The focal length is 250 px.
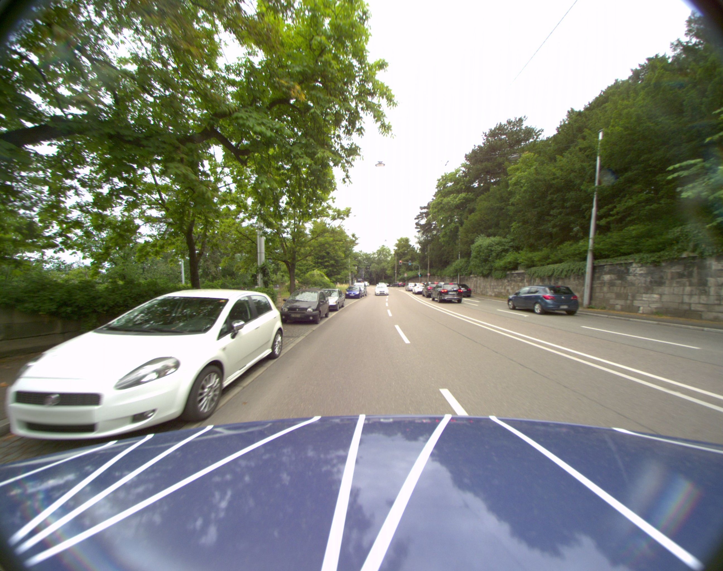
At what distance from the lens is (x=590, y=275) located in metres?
13.6

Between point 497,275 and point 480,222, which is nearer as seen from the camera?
point 497,275

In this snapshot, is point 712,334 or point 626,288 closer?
point 712,334

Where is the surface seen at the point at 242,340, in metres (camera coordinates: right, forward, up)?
(-1.89, 3.99, -0.81)

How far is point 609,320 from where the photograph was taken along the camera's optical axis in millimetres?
11043

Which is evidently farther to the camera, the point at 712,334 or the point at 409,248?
the point at 409,248

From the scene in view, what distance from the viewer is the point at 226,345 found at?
353 centimetres

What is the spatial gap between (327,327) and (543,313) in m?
10.6

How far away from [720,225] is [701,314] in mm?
3103

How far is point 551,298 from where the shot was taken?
461 inches

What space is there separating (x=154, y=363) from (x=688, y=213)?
1806cm

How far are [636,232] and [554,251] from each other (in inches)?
340

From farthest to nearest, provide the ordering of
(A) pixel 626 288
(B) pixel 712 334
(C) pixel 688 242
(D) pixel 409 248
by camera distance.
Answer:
(D) pixel 409 248
(A) pixel 626 288
(C) pixel 688 242
(B) pixel 712 334

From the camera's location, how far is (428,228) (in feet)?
222

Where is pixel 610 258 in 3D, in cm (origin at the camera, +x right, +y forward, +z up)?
(1245, 1275, 151)

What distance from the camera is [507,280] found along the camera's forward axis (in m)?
23.1

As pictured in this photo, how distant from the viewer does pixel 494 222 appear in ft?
91.9

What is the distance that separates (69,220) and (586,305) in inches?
723

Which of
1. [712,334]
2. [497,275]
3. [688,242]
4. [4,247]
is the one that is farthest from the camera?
[497,275]

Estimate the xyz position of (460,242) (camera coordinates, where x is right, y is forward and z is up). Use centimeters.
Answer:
(1415, 3689, 665)

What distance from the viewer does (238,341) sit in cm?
385

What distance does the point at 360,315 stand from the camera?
14.0 metres

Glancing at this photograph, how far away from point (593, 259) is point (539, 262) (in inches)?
176
